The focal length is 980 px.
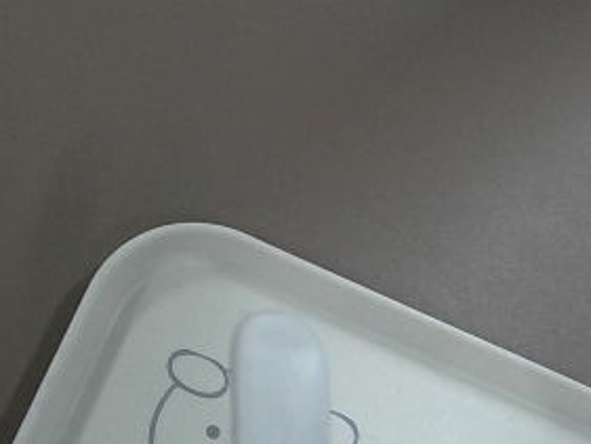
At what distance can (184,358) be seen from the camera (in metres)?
0.28

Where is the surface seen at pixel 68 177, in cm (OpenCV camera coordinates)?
(-6.9, -1.3, 29.6)

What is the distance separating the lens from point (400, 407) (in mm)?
294

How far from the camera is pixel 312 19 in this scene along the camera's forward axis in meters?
0.35

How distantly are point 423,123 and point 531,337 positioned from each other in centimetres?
8.3

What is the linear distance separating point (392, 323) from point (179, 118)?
94mm

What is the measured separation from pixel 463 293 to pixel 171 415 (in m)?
0.11

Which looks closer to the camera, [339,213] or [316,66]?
[339,213]

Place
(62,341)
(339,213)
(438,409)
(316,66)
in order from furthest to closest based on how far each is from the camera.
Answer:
(316,66) → (339,213) → (438,409) → (62,341)

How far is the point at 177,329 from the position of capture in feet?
0.93

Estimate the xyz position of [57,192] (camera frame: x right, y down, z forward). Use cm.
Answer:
(-7.1, -0.9, 29.2)

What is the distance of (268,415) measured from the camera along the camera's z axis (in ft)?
0.73

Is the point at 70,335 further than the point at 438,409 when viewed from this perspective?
No

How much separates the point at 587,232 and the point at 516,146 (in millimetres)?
39

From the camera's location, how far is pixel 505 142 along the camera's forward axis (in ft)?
1.16

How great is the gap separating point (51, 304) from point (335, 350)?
0.09 m

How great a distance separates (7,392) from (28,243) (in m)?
0.04

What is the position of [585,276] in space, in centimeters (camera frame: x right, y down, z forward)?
(9.9, 1.9, 33.8)

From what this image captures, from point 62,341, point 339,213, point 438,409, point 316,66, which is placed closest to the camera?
point 62,341

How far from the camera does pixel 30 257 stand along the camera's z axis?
28.1cm

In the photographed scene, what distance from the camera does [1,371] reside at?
0.868 ft

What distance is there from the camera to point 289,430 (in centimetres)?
19.9

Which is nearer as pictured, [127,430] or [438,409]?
[127,430]
